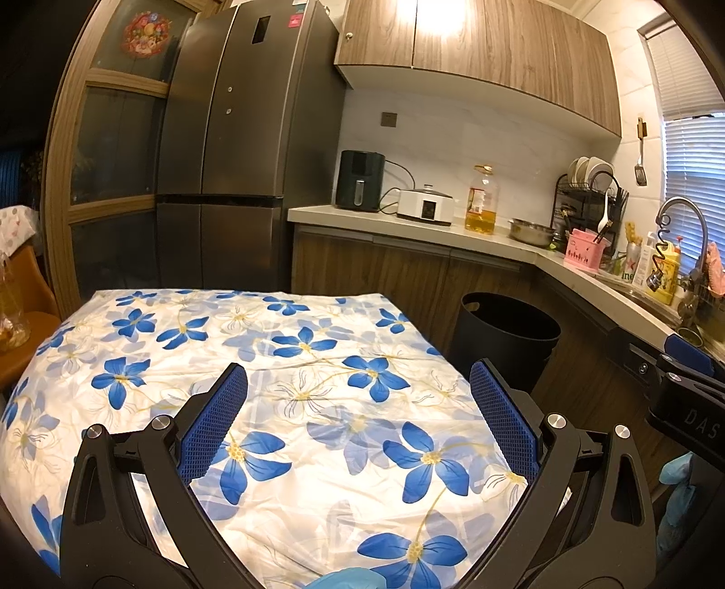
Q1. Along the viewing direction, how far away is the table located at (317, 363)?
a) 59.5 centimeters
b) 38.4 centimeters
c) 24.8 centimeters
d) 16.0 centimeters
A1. b) 38.4 centimeters

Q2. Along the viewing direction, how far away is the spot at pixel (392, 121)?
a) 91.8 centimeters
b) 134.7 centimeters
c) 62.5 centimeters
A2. b) 134.7 centimeters

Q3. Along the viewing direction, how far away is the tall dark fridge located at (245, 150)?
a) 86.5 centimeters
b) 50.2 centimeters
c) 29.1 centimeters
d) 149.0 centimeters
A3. a) 86.5 centimeters

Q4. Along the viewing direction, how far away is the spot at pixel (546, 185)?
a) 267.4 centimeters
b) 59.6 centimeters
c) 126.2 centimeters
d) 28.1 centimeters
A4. c) 126.2 centimeters

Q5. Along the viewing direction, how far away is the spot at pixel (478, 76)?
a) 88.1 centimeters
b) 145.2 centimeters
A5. a) 88.1 centimeters

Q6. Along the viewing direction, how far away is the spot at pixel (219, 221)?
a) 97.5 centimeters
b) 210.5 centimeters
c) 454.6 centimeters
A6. a) 97.5 centimeters

